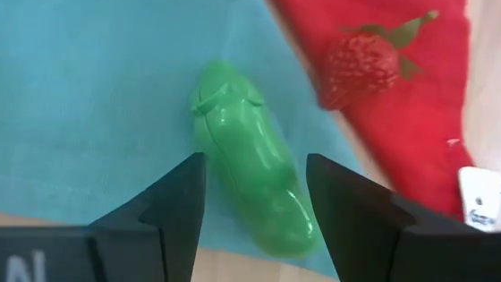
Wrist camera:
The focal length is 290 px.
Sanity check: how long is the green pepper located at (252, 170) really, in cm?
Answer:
Around 8.7 centimetres.
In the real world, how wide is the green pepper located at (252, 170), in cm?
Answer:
Around 3.1 centimetres.
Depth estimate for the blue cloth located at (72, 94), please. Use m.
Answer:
Around 0.120 metres.
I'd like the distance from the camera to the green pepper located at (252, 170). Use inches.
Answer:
Around 4.4 inches.
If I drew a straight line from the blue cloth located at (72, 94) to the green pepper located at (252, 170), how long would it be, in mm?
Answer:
Around 80 millimetres.
